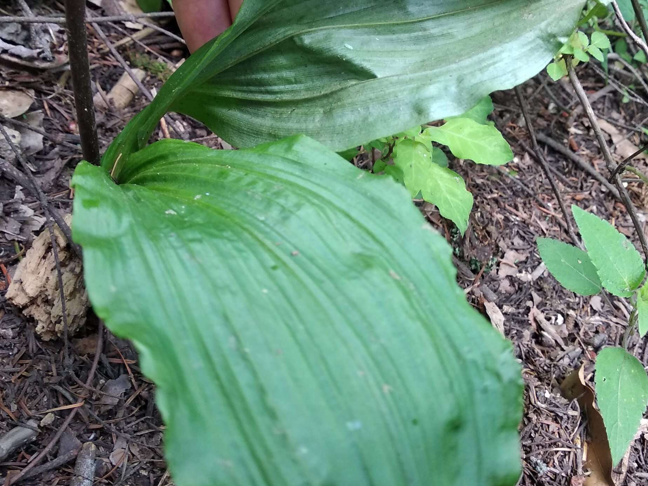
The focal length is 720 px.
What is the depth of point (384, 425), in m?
0.210
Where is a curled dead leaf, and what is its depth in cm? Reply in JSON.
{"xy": [596, 434], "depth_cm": 37.5}
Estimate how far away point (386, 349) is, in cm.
21.9
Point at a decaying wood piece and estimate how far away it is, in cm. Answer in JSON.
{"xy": [45, 287], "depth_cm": 31.9}
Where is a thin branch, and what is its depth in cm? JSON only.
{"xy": [607, 158], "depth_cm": 39.8}
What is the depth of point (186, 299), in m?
0.220
